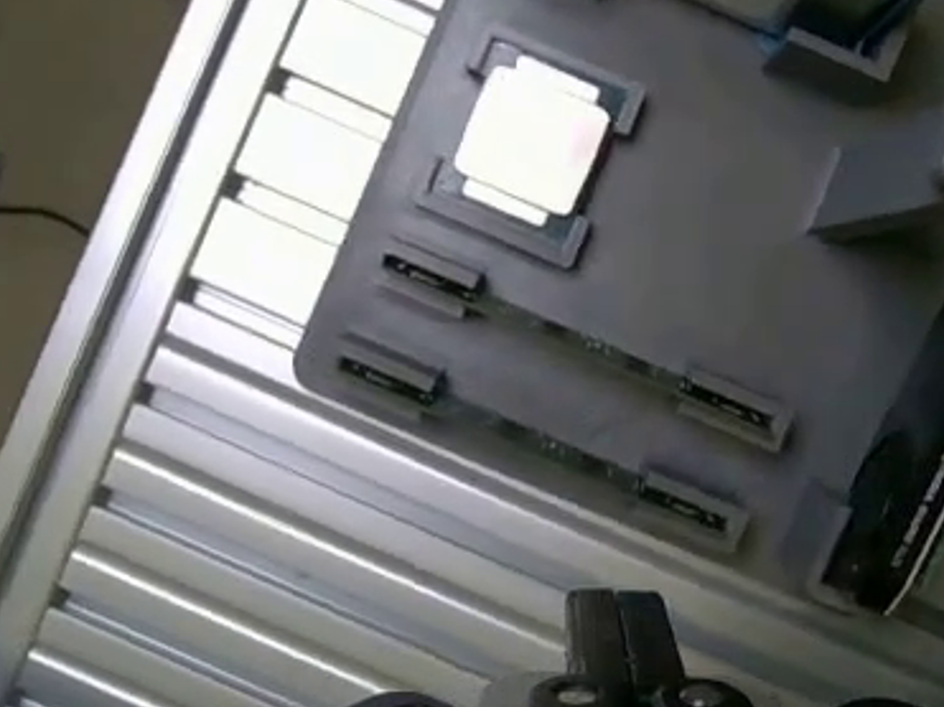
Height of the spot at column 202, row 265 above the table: 0.0cm
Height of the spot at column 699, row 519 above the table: 2.4cm
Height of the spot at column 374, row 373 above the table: 2.8cm
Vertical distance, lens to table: 35.0cm
